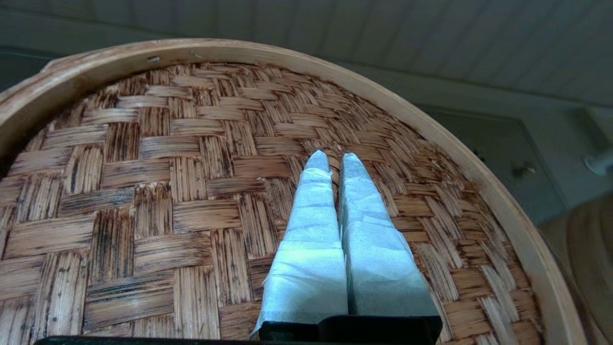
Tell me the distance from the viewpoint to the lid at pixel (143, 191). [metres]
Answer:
Roughly 0.140 metres
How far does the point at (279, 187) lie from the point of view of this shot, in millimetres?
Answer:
Roughly 155 millimetres
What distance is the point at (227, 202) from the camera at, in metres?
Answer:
Roughly 0.145 metres
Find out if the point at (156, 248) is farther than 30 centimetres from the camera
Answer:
No
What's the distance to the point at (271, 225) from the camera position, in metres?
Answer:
Roughly 0.140 metres
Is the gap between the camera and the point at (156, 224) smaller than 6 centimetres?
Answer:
No
